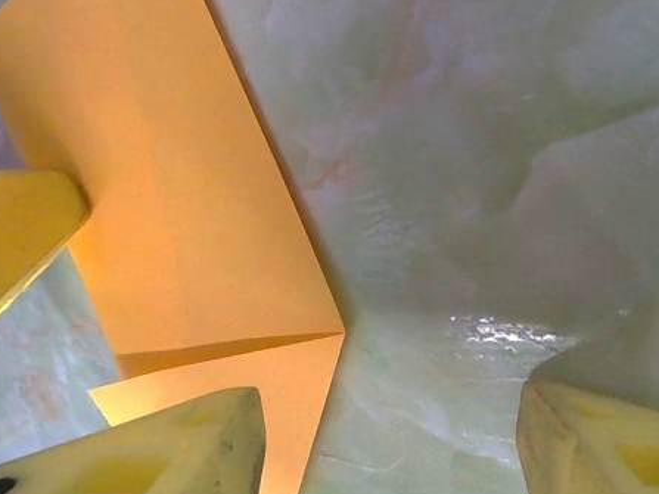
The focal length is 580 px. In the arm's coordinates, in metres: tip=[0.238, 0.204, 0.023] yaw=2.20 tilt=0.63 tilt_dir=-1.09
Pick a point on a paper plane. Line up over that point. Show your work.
Paper plane: pixel (158, 171)
Spot straight below the gripper: (433, 371)
Error right in the picture ≈ -0.071 m
Error up in the picture ≈ 0.026 m
Picture right, in the arm's axes = (cos(yaw), sin(yaw)) = (cos(2.20), sin(2.20)) = (-0.589, 0.808)
Picture up, in the arm's axes = (-sin(yaw), cos(yaw)) = (-0.808, -0.589)
Move = error right × picture right + error up × picture up = -0.071 × (-0.589, 0.808) + 0.026 × (-0.808, -0.589) = (0.021, -0.073) m
New position = tip + move = (0.238, 0.204) + (0.021, -0.073) = (0.259, 0.131) m
Length of the move = √(0.021² + (-0.073)²) = 0.076 m
Lined up already (within 0.02 m)? 0.076 ≥ 0.02, so no
